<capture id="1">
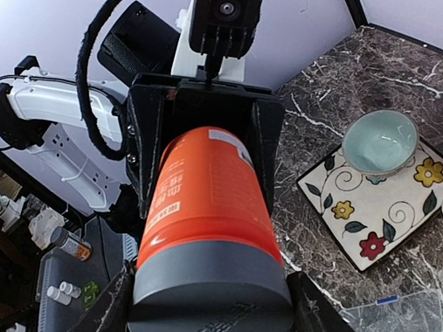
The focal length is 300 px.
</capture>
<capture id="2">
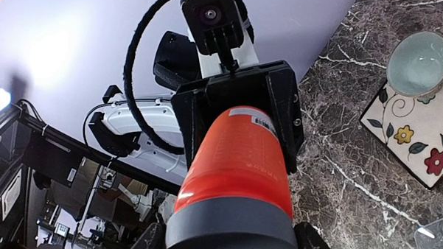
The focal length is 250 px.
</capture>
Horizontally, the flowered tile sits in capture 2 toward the right.
